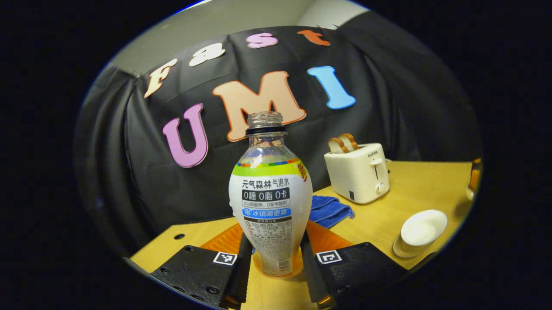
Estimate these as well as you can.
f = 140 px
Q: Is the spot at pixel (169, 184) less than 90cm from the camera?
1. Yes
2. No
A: 1. Yes
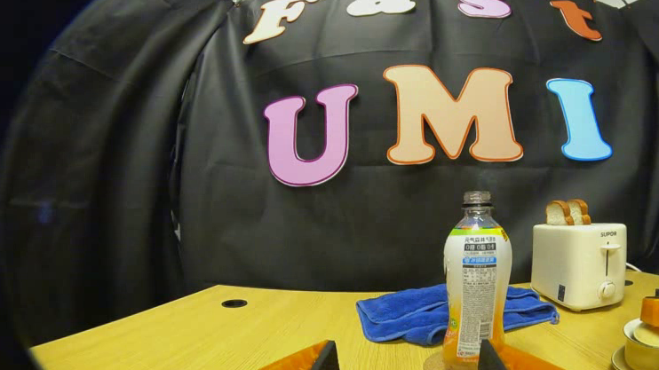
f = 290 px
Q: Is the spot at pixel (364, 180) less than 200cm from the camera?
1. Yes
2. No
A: 1. Yes
